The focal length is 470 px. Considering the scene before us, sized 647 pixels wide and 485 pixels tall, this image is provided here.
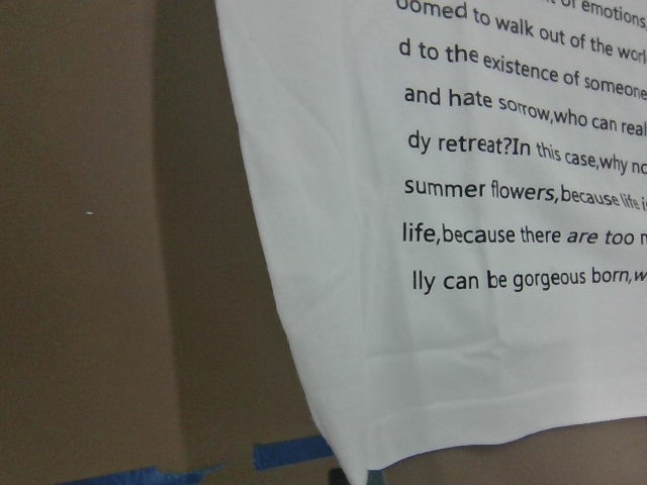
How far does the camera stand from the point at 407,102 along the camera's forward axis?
0.22m

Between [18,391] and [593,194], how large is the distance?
0.29 meters

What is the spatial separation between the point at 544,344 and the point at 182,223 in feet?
0.62

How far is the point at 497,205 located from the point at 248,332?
13.9 cm

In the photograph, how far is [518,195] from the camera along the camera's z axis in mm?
243

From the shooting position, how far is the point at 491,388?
0.23 m

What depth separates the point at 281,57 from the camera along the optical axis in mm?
201

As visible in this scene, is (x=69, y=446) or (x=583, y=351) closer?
(x=69, y=446)

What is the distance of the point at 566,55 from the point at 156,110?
220 mm

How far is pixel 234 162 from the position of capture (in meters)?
0.20

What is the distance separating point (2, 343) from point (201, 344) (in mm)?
70

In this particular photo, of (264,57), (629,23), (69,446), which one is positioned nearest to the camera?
(69,446)

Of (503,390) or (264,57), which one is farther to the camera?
(503,390)

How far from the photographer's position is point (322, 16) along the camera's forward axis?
21.0 cm

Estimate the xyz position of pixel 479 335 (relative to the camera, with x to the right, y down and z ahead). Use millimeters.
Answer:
(76, 45, 231)

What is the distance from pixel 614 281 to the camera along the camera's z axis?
26.4 cm

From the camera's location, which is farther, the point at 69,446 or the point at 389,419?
the point at 389,419

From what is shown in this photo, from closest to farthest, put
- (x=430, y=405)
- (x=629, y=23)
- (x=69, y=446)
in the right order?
(x=69, y=446) < (x=430, y=405) < (x=629, y=23)

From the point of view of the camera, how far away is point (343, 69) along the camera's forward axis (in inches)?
8.36

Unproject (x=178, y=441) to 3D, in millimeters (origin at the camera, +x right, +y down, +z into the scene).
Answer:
(-58, 78, 188)

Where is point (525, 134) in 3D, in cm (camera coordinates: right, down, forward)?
(10.5, -5.8, 24.5)

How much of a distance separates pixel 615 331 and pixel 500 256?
89 mm

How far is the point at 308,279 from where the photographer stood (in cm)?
18.2
